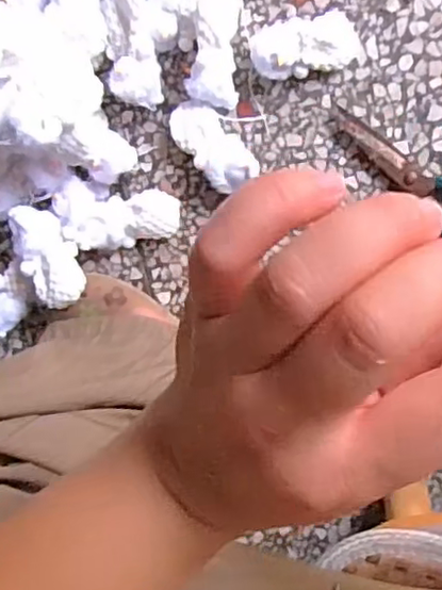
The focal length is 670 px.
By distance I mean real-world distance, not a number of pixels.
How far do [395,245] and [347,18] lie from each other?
1.588 ft

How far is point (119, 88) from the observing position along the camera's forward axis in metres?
0.571

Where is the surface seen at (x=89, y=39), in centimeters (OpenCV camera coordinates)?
(-10.8, -21.5, 58.9)

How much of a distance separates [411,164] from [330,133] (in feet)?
0.244

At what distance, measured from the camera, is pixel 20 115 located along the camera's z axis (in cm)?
51.2

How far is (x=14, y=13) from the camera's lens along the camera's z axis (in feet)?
1.882

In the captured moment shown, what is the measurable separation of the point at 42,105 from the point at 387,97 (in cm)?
27.9

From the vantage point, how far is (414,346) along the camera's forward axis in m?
0.130

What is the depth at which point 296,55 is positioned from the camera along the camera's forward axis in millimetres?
553

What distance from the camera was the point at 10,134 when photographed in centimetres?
52.3

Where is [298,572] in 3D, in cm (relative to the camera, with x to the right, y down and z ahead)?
(4.4, 15.5, 36.5)

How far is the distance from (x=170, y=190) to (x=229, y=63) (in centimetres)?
11.9

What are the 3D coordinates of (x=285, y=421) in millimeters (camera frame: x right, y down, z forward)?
(15, 29, 153)

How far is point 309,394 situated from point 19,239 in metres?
0.473

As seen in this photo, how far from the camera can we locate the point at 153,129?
1.998 feet

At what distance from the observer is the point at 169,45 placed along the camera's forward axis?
1.903ft

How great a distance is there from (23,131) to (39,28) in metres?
0.111

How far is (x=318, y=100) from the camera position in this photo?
575mm
